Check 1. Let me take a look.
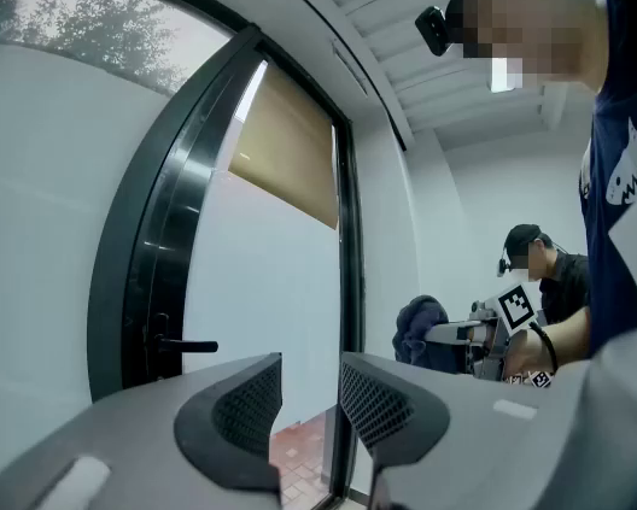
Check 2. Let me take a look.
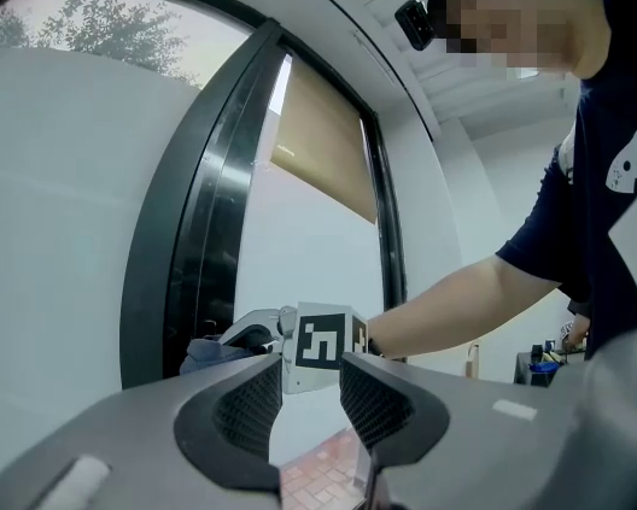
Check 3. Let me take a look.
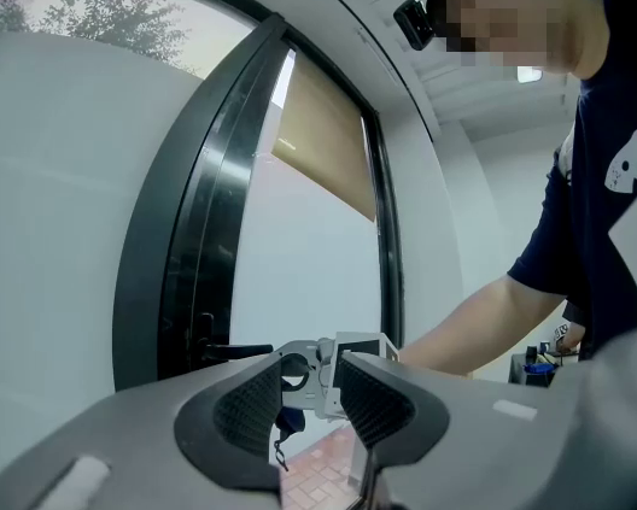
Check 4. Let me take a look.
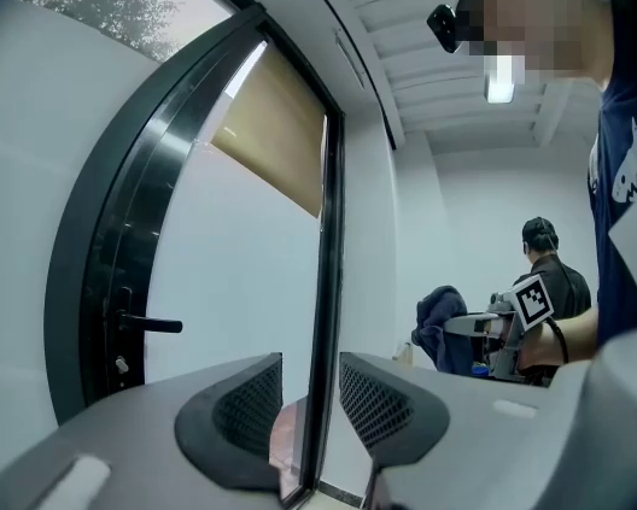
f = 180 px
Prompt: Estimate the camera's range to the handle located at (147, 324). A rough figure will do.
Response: Approximately 9 inches.

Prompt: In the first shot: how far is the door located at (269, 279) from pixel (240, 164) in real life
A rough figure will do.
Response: Somewhere around 15 inches.

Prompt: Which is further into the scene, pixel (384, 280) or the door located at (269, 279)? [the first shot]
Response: Probably pixel (384, 280).

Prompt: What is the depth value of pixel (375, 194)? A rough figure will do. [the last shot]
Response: About 41 inches.

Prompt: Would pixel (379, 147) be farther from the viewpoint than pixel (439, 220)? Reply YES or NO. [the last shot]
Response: NO

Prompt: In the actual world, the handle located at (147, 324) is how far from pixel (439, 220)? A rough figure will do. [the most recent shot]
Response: That's roughly 70 inches.

